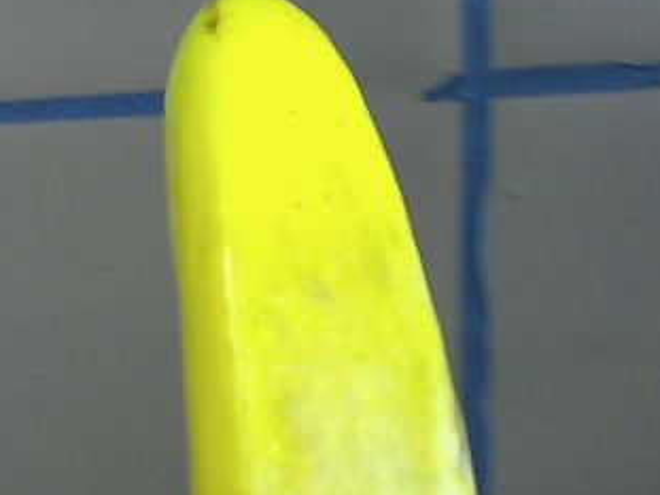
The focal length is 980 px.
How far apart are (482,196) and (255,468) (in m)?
0.214

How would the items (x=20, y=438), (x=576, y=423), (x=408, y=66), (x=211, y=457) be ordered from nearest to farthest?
(x=211, y=457) < (x=576, y=423) < (x=408, y=66) < (x=20, y=438)

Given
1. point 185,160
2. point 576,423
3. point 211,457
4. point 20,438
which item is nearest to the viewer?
point 211,457

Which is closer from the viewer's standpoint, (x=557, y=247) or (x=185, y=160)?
(x=185, y=160)

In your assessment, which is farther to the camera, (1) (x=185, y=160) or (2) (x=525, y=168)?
(2) (x=525, y=168)

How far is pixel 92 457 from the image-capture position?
0.358m

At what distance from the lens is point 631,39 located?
0.320 meters

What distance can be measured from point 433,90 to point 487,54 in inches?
0.83

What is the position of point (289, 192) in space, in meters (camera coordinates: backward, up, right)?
(-0.145, 0.008, -0.006)

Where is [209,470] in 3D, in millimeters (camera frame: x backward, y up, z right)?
(-130, -29, -16)

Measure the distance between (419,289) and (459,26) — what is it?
0.212 m

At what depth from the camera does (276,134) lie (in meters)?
0.150

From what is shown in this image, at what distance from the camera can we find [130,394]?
14.04 inches

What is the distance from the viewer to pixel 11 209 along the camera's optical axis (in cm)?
38.4

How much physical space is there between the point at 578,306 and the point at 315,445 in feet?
0.660

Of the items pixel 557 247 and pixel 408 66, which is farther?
pixel 408 66

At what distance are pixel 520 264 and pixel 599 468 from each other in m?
0.065

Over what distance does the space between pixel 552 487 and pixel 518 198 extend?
8.9cm

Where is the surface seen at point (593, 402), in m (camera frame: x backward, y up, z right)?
(-0.309, -0.046, 0.079)

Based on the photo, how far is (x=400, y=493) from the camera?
0.128m

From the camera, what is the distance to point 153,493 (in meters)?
0.348

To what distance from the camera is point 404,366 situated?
13.7 centimetres

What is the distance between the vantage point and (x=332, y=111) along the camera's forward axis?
0.156 meters
